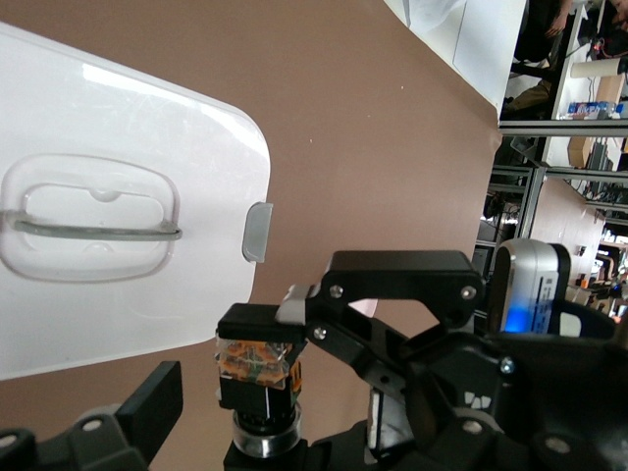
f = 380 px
Q1. For this image, is the camera closer to the switch @ x=256, y=369 or not, when compared with the point at x=242, y=100?
(A) No
(B) Yes
A1. B

Q2. Depth to the point at x=377, y=441, please.
(A) 30.5 cm
(B) 18.5 cm
A2. B

Q3. Is the point at x=469, y=212 more remote from the camera than the point at x=433, y=309?
(A) Yes
(B) No
A3. A

Q4. Does the point at x=493, y=70 appear closer to the camera than the point at x=292, y=132 in this picture?
(A) Yes
(B) No
A4. B

Q5. How far away does the point at x=452, y=288 sit from the point where this was shot?
(A) 161.5 cm
(B) 76.0 cm
(C) 35.7 cm
(D) 16.8 cm
A5. D

Q6. Estimate the true distance between the point at x=242, y=100 and the point at x=377, y=441.
(A) 47.0 cm
(B) 453.9 cm
(C) 100.1 cm
(D) 213.1 cm
A6. A

